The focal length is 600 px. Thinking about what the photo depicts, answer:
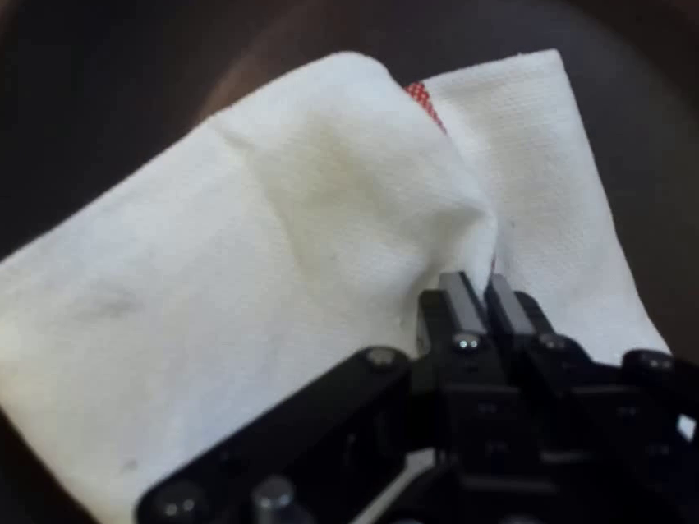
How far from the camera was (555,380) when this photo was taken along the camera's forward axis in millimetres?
117

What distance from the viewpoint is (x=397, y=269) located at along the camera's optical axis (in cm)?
16.8

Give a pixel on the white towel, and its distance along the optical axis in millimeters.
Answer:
(163,307), 160 millimeters

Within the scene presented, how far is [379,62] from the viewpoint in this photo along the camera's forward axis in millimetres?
191

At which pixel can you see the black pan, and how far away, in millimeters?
(696, 183), 206 millimeters

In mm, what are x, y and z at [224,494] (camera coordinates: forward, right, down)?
(85, -17, 33)

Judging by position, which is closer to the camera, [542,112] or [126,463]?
[126,463]

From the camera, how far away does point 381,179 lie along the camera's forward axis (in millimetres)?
163

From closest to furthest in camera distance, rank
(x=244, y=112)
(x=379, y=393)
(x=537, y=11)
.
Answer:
(x=379, y=393)
(x=244, y=112)
(x=537, y=11)

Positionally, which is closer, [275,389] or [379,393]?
[379,393]

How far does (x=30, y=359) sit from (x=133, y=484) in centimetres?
4.0

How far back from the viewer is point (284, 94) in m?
0.17

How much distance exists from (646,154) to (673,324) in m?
0.06

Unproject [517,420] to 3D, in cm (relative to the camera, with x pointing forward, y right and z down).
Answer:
(9.6, 2.7, 2.5)

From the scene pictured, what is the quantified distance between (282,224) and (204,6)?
6.7 cm

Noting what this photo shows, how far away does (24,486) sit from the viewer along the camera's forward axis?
0.15 m

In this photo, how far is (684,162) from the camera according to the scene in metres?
0.20

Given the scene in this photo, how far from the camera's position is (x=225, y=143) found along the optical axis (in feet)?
0.54

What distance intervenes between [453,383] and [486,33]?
133 mm
